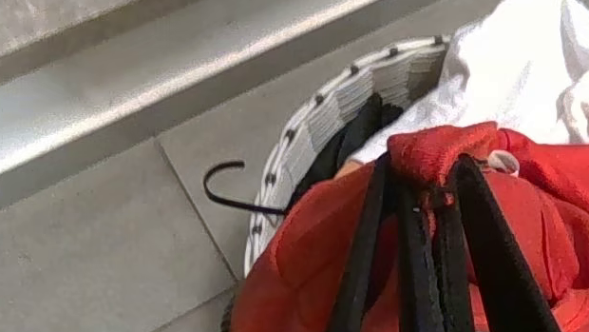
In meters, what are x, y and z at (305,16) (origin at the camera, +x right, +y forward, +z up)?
(0.017, 0.825, 0.195)

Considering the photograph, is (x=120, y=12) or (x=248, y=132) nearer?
(x=120, y=12)

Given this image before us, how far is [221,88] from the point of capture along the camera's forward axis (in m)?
0.85

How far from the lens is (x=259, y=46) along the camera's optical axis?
0.82m

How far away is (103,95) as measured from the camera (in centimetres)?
74.2

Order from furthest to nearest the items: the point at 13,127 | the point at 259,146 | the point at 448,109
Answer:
the point at 259,146
the point at 13,127
the point at 448,109

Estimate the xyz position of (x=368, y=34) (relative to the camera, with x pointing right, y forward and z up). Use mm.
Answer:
(112, 938, 198)

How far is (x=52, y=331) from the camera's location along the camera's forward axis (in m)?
0.78

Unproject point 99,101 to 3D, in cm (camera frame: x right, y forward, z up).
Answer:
(-21.9, 74.8, 7.4)

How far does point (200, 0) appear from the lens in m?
0.68

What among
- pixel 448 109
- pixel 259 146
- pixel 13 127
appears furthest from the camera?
pixel 259 146

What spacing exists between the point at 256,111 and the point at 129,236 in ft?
0.78

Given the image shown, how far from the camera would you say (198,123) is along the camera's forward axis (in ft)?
2.91

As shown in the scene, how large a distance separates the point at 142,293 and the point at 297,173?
1.117 feet

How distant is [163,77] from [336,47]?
0.27m

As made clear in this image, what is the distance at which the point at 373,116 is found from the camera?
0.58 meters

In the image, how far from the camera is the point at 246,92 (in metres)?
0.89

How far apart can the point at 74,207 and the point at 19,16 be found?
27.9cm

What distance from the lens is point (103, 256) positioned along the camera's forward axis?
2.685 feet

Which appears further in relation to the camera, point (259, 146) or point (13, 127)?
point (259, 146)

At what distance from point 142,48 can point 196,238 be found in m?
0.26

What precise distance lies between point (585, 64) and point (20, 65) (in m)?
0.52
